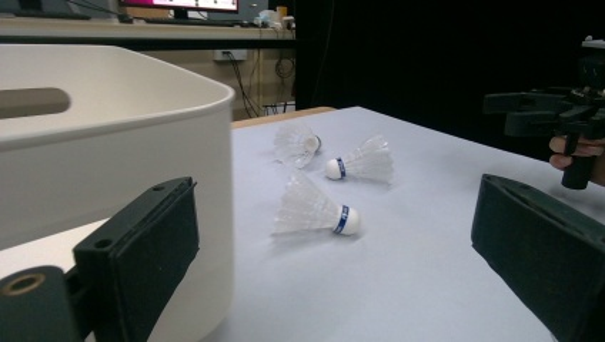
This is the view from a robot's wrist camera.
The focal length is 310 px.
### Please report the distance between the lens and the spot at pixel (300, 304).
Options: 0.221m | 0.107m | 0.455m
0.221m

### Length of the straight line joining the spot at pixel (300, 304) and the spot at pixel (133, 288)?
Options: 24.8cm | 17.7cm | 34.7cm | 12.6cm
17.7cm

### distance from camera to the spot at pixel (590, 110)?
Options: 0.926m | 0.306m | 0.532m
0.306m

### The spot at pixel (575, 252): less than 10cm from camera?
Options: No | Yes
Yes

